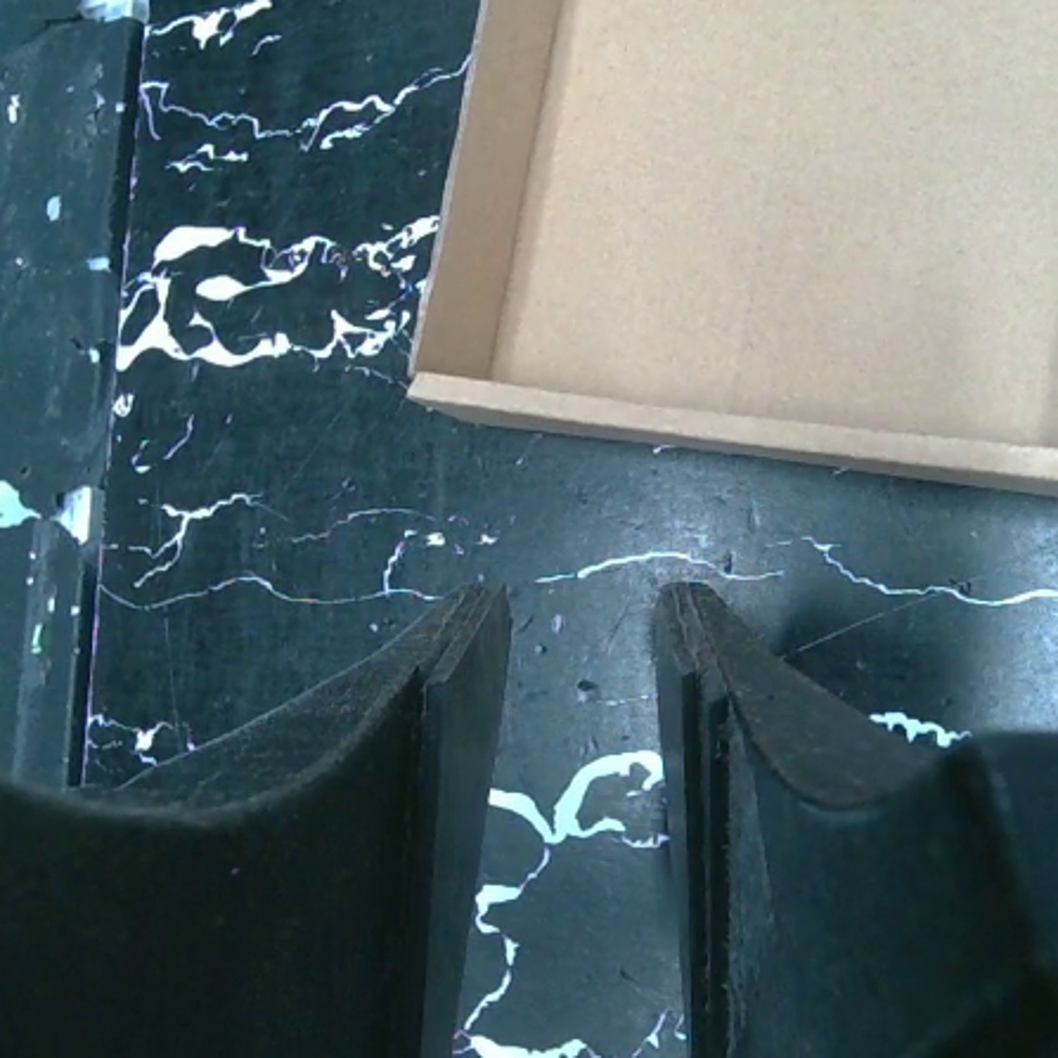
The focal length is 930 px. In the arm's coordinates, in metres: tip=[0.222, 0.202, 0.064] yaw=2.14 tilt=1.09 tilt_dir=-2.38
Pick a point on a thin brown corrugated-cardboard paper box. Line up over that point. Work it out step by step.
Thin brown corrugated-cardboard paper box: pixel (983, 204)
Where the gripper would land: (659, 618)
Error right in the image: about 0.069 m
Error up in the image: about 0.080 m
Image right, in the arm's axes = (cos(yaw), sin(yaw)) = (cos(2.14), sin(2.14)) = (-0.539, 0.842)
Image up, in the arm's axes = (-sin(yaw), cos(yaw)) = (-0.842, -0.539)
Move = error right * image right + error up * image up = 0.069 * (-0.539, 0.842) + 0.080 * (-0.842, -0.539) = (-0.105, 0.015) m
New position = tip + move = (0.222, 0.202) + (-0.105, 0.015) = (0.117, 0.217) m
Length of the move = sqrt((-0.105)^2 + 0.015^2) = 0.106 m
Lined up already (within 0.02 m)? 0.106 >= 0.02, so no
